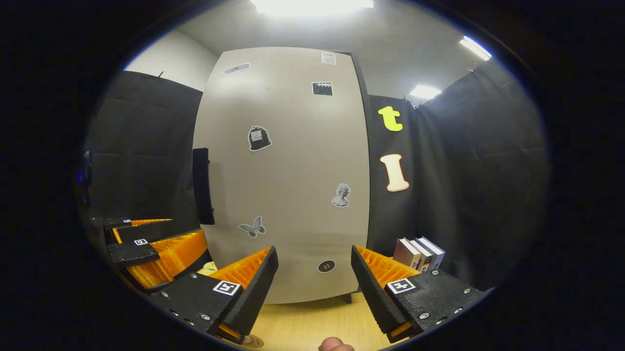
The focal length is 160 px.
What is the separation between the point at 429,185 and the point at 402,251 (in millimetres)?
608

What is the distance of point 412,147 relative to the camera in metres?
0.936

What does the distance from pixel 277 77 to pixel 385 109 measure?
1.076 m

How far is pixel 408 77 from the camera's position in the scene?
1108 millimetres

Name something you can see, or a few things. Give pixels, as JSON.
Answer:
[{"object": "small round dark sticker", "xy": [326, 266]}, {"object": "dark cloth wall", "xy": [468, 195]}]

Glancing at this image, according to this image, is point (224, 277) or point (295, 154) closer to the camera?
point (224, 277)

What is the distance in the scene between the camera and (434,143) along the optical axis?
78.9 cm

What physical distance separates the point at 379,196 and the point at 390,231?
26.5 centimetres

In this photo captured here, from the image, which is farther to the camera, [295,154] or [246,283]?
[295,154]

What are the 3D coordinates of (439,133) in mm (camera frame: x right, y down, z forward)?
(841, -349, 743)

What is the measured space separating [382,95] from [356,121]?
1.134 m

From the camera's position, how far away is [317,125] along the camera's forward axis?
28.1cm

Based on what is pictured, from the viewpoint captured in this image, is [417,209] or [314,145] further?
[417,209]

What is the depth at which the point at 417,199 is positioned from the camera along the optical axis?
0.850 metres

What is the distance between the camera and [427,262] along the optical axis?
12.31 inches

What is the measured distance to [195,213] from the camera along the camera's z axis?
617 mm

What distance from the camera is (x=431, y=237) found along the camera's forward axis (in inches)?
27.24

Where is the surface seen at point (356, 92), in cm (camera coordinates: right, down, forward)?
(9.9, -22.8, 29.8)
